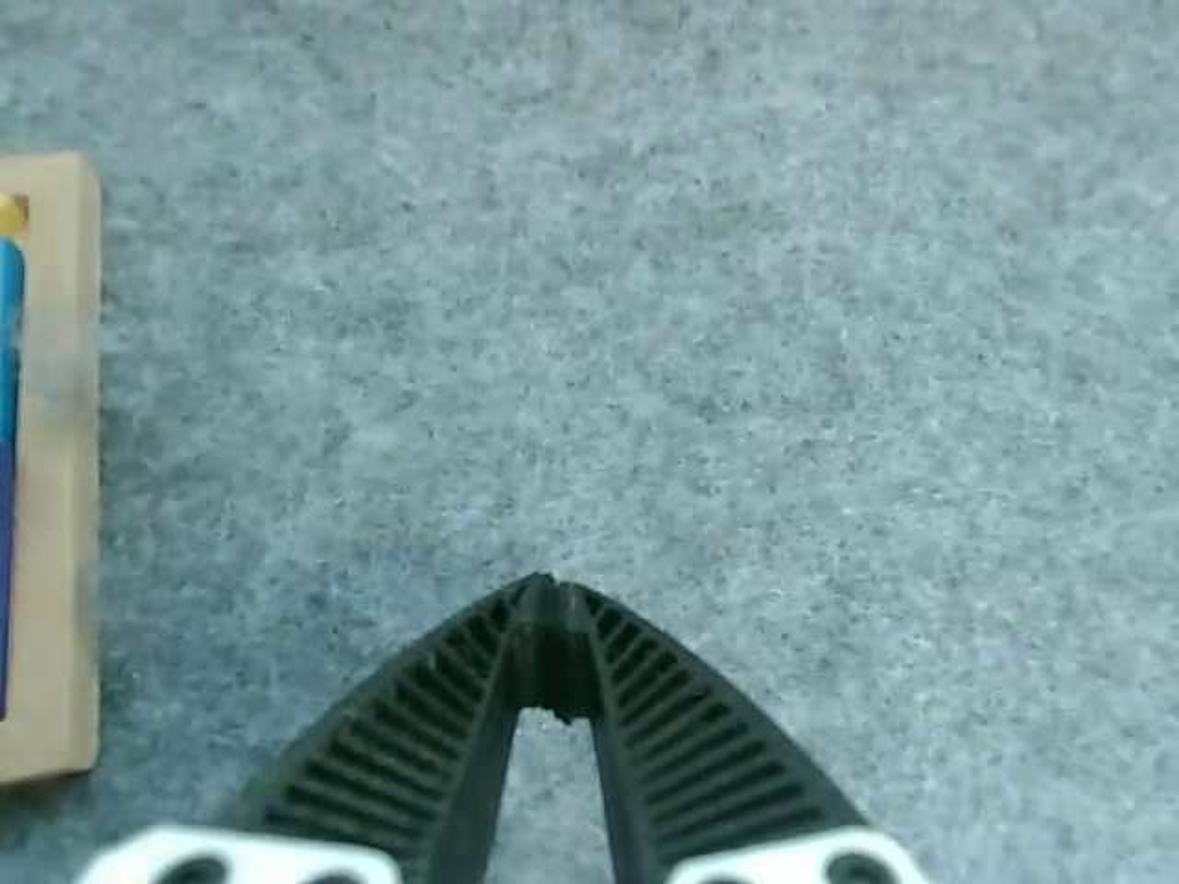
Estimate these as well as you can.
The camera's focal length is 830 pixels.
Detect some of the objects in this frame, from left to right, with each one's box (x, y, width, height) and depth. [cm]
1. blue marker: [0, 239, 26, 481]; 16.0 cm
2. wooden tray: [0, 153, 101, 630]; 13.3 cm

